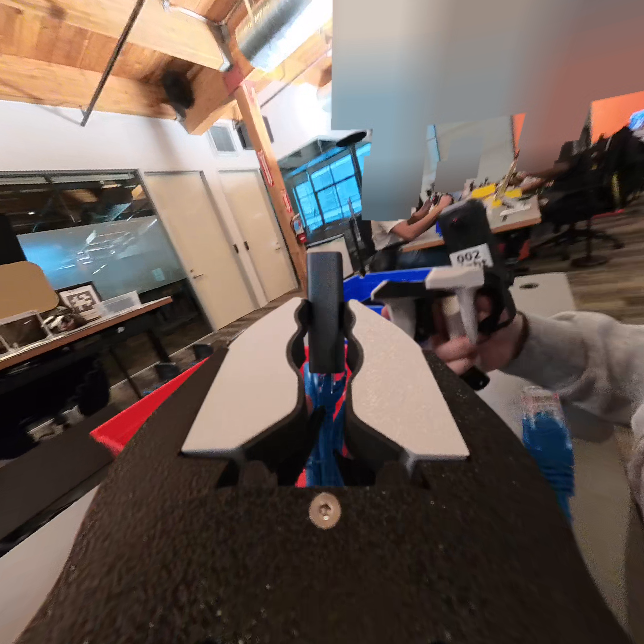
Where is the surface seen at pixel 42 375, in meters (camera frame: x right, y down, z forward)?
(-1.305, 0.251, 1.264)

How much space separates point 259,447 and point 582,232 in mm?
3772

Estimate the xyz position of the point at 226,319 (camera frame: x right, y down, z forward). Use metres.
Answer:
(-1.609, -0.036, 4.553)

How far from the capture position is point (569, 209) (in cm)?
251.7

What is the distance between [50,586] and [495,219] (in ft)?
7.481

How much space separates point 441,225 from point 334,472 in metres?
0.281

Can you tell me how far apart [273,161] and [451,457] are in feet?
14.037

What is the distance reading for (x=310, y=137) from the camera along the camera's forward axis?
458.0 centimetres

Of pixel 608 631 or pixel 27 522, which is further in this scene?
pixel 27 522

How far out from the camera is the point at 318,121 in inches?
180.81

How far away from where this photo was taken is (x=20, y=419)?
57.11 inches

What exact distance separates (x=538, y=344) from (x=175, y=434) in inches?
13.63

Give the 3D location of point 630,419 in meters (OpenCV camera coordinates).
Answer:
(0.294, 0.094, 0.260)

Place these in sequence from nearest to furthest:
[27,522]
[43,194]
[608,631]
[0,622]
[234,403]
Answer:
[608,631], [234,403], [0,622], [27,522], [43,194]

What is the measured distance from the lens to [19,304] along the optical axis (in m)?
1.215

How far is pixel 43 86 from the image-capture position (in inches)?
111.81

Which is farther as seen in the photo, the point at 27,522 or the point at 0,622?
the point at 27,522

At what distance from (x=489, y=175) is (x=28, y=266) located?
5.762 meters

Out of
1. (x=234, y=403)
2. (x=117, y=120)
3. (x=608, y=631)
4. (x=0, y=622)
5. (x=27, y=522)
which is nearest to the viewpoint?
(x=608, y=631)

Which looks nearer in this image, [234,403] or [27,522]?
[234,403]

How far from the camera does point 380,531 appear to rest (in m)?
0.047

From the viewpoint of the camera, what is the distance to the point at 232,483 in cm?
6.3

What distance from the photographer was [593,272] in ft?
7.256
